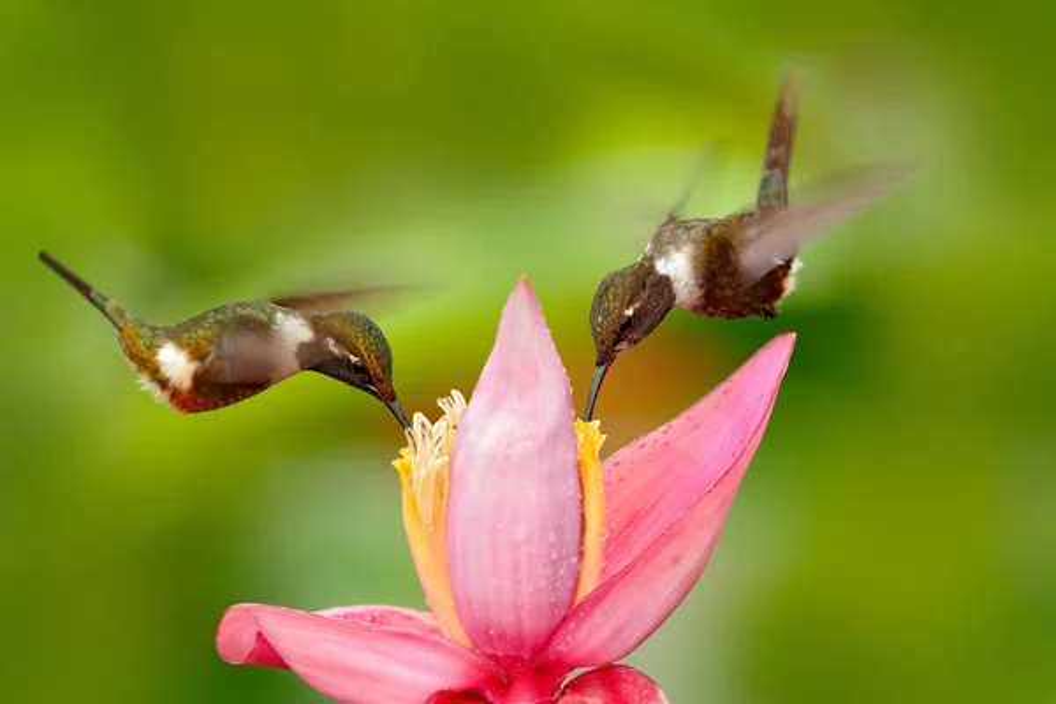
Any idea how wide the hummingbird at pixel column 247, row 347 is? About 1.9 centimeters.
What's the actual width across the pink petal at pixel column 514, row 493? 2.4 centimeters
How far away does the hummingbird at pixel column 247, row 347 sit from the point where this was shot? 40.5 centimeters from the camera.
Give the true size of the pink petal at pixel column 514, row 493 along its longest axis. Around 7.1 centimeters, longest side.
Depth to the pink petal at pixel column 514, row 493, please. Roughly 38.9 centimeters from the viewpoint.
